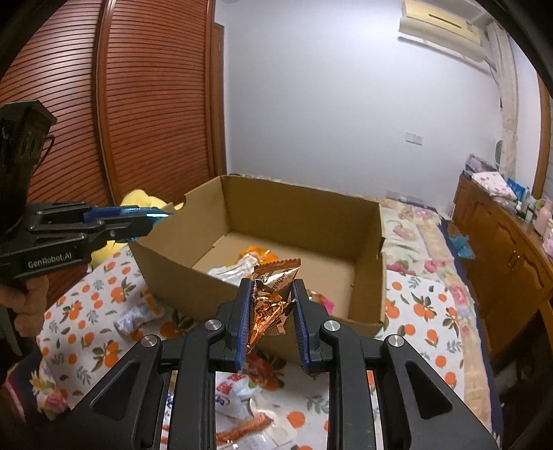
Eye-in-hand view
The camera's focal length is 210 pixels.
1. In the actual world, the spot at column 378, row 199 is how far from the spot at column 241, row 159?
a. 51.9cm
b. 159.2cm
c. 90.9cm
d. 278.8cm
b
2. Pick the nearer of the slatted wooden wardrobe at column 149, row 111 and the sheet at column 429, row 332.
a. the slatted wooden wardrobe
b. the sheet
b
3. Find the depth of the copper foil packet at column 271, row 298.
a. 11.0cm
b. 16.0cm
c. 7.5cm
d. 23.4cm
a
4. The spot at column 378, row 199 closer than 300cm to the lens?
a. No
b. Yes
b
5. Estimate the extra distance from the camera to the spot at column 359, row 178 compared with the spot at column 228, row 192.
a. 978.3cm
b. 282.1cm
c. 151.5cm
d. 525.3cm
c
